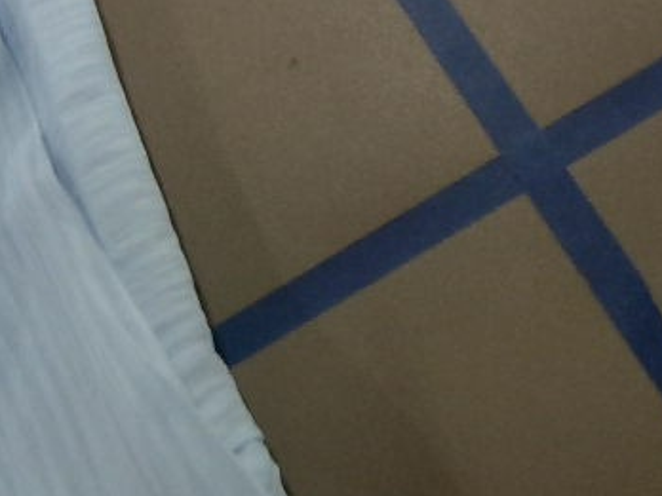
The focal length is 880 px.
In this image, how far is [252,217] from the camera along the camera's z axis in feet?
0.65

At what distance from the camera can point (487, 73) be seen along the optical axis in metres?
0.19

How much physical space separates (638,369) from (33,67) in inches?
6.05

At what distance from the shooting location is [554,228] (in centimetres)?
18.1

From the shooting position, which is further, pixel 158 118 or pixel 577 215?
pixel 158 118

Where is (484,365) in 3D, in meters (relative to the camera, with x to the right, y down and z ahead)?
(0.031, 0.024, 0.177)

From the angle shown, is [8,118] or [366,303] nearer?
[366,303]

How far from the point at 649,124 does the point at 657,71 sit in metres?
0.01

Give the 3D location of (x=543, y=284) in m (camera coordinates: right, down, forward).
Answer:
(0.043, 0.007, 0.179)

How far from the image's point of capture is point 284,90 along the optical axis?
0.673 feet

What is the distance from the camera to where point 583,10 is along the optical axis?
7.55 inches

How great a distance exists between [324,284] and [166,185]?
0.152ft

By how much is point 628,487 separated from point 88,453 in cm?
10.8

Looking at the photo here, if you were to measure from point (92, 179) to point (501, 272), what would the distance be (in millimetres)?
92

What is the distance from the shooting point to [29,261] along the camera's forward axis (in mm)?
200

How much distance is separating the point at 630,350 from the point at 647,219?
0.03 metres

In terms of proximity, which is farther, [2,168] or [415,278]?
[2,168]

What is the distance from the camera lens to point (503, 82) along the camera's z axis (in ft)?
0.63

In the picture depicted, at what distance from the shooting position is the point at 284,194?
0.20m

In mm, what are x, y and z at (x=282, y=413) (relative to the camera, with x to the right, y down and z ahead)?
(-10, 34, 185)

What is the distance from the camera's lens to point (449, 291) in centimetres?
18.3
